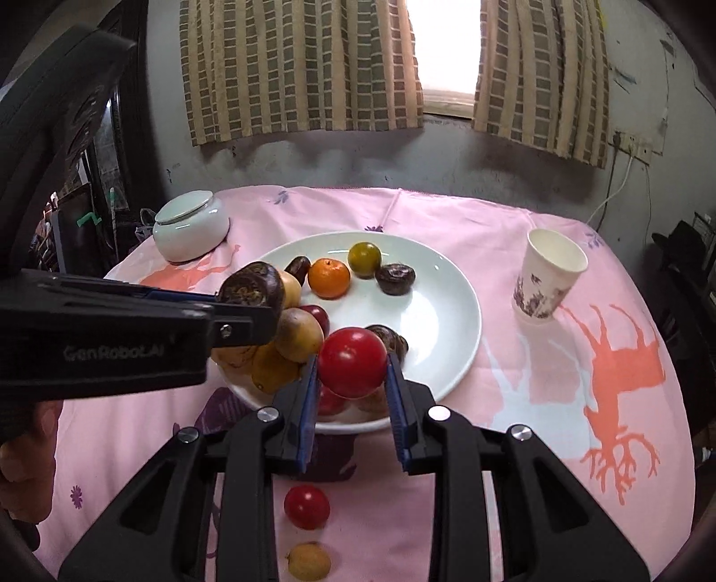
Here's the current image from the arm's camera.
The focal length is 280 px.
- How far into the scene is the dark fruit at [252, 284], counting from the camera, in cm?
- 13.6 cm
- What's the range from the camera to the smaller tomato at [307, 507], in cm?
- 13.0 cm
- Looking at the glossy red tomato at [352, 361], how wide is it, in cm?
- 2.8 cm
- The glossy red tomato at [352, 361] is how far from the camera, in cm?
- 10.5 cm
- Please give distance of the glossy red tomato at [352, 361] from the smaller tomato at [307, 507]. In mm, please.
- 112 mm
